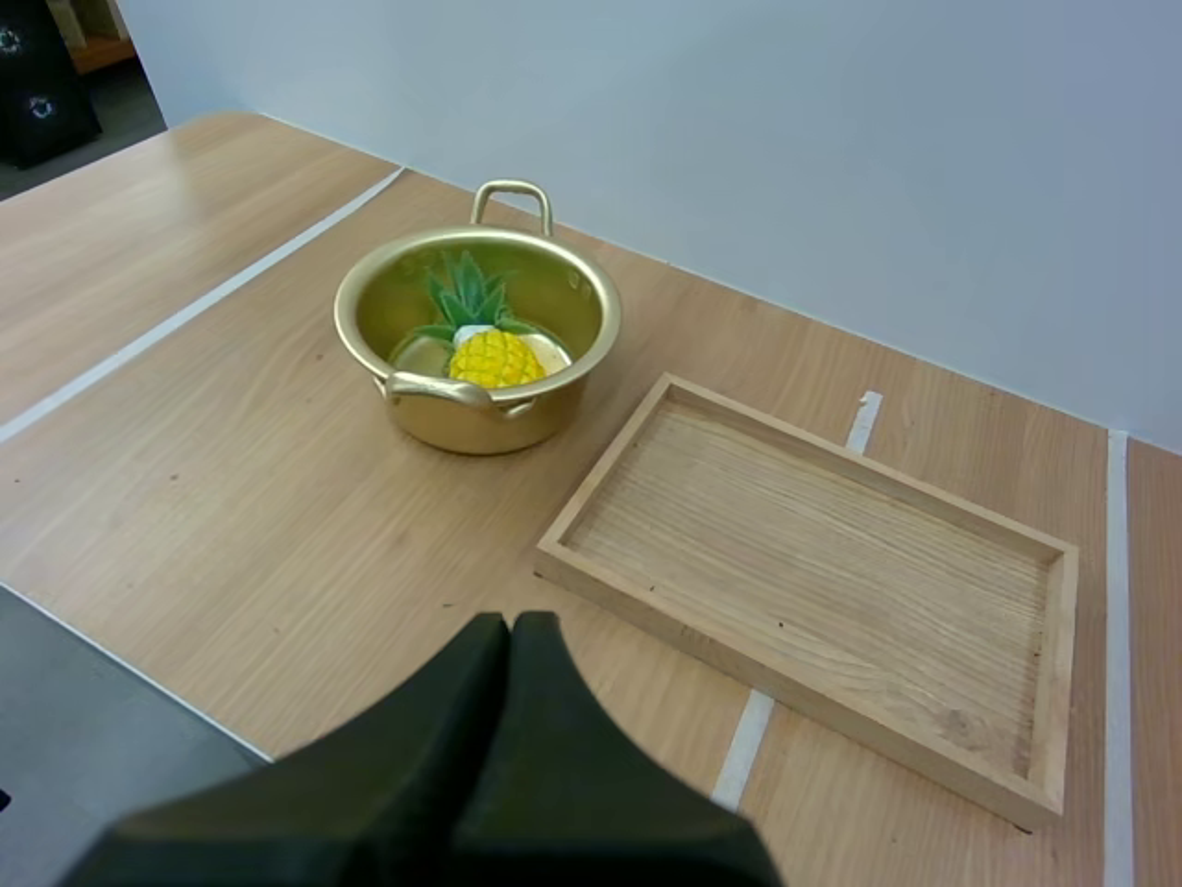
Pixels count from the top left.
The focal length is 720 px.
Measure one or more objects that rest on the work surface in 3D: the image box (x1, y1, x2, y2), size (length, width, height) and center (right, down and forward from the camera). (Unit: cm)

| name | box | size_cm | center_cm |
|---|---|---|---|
| wooden tray | [537, 377, 1079, 830] | [25.8, 16.2, 2.4] | [12.1, 6.6, 38.7] |

